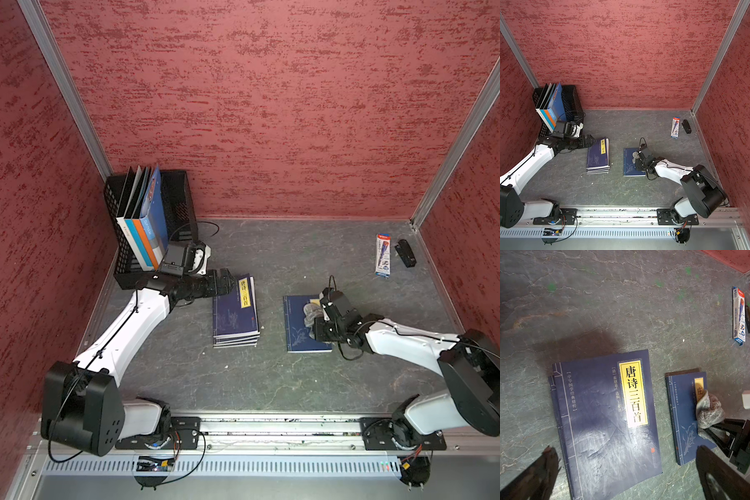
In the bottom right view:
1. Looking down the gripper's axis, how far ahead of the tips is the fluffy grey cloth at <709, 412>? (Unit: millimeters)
184 millimeters
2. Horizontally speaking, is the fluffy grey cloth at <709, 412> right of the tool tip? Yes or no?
yes
